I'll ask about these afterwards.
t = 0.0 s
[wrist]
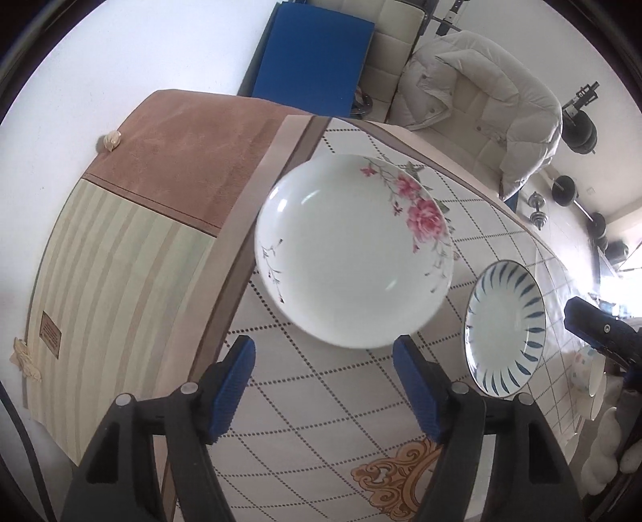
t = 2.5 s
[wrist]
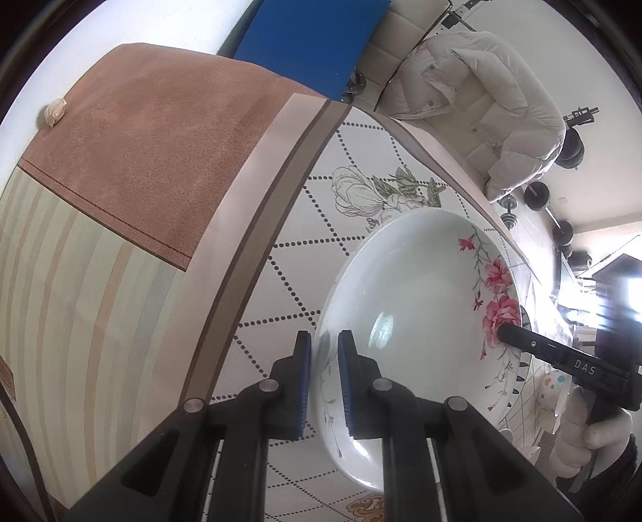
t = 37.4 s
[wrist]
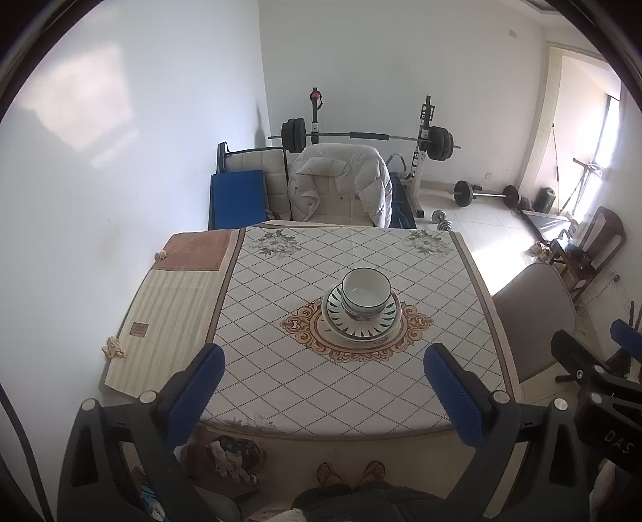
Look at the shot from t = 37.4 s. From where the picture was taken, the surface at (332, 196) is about 137 centimetres away.
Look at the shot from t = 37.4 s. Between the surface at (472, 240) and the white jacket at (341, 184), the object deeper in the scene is the surface at (472, 240).
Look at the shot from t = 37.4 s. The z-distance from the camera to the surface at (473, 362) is 53 centimetres.
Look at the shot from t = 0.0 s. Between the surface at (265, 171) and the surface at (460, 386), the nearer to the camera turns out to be the surface at (460, 386).
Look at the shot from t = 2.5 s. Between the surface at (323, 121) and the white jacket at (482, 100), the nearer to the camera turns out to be the surface at (323, 121).
